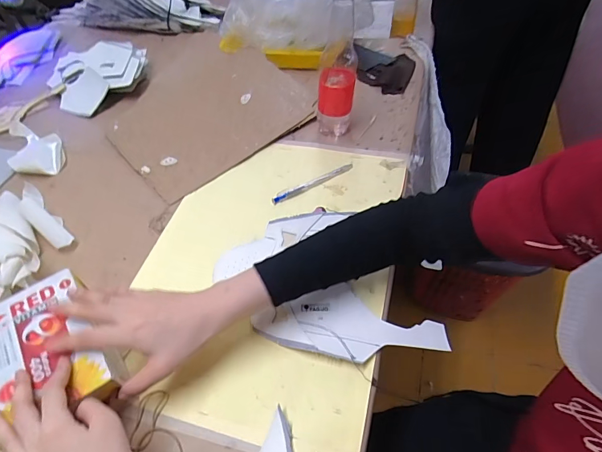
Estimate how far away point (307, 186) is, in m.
0.569
